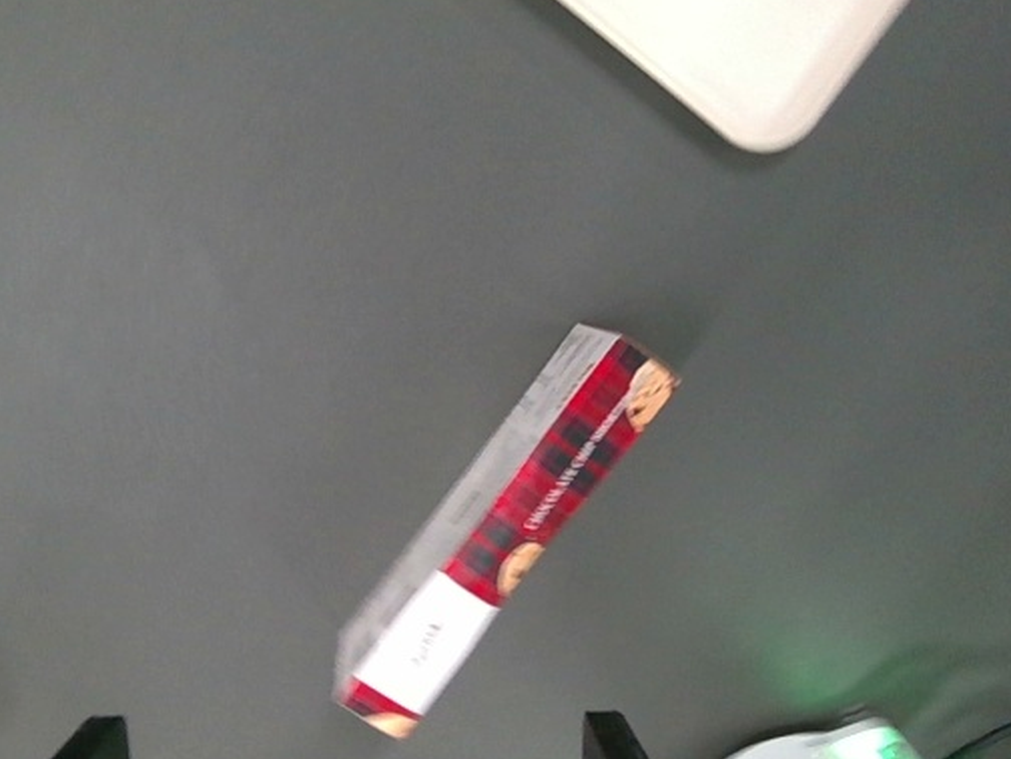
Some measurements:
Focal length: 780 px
[request] I want to know how far the tray is from the camera.
[reply] 41.1 cm
[request] Along whichever side is longest, how long is the red cookie box?
[reply] 23.2 cm
